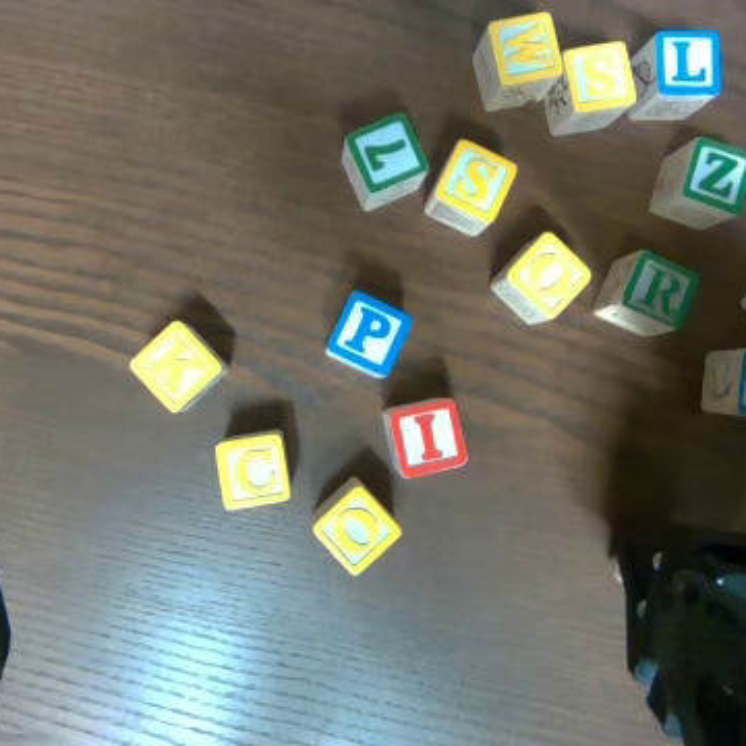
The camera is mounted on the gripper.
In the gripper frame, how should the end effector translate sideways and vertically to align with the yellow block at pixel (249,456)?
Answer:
33mm left and 91mm down
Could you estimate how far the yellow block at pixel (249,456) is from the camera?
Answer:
296mm
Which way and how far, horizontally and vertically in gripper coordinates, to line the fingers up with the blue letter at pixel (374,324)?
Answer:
22mm right and 40mm down
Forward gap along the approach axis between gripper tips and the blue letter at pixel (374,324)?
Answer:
208mm
